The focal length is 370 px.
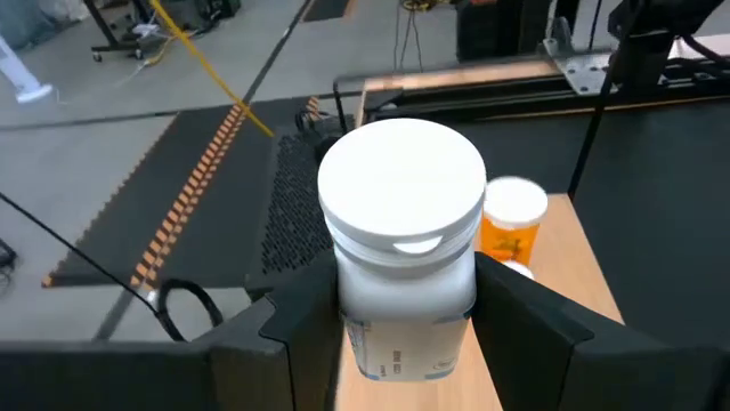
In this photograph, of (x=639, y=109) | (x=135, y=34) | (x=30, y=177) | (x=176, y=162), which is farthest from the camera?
(x=135, y=34)

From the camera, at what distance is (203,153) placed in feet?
7.18

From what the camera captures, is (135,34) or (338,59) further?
(135,34)

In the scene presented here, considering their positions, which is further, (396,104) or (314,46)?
(314,46)

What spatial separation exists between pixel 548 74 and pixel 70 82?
14.359ft

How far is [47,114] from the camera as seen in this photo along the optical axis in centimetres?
303.8

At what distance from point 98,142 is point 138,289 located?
1.60 metres

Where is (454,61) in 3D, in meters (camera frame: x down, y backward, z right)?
(-1.030, -2.562, 0.601)

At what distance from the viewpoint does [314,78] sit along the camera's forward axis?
105.52 inches

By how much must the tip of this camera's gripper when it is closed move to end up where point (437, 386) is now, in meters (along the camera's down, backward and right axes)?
(0.097, -0.132, 0.035)

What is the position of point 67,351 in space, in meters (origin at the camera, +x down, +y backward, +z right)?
(0.014, -0.036, -0.030)

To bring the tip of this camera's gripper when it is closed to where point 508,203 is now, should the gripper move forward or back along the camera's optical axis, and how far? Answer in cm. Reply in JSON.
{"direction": "forward", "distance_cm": 15.0}

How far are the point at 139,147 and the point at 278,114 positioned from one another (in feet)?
3.04

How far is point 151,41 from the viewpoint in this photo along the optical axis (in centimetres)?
376.0

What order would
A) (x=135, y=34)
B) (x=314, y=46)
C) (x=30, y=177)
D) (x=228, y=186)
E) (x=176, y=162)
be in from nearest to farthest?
(x=228, y=186), (x=176, y=162), (x=30, y=177), (x=314, y=46), (x=135, y=34)

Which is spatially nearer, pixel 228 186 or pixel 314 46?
pixel 228 186

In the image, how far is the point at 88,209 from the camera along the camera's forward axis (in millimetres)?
1982

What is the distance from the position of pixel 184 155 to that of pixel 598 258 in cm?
231.4

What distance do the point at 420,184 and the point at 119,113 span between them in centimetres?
342.2

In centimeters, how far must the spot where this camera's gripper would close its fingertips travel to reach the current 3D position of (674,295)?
32.0

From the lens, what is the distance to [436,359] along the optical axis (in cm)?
10.8

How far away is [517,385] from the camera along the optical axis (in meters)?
0.08

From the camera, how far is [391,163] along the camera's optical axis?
0.08 m

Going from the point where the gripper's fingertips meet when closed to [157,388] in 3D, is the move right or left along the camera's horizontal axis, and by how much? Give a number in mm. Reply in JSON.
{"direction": "left", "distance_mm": 31}

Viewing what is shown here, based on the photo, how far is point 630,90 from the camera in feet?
1.60

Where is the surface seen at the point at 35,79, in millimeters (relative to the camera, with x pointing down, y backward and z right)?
(-1198, -3377, -3066)

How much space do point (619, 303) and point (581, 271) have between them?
0.201 ft
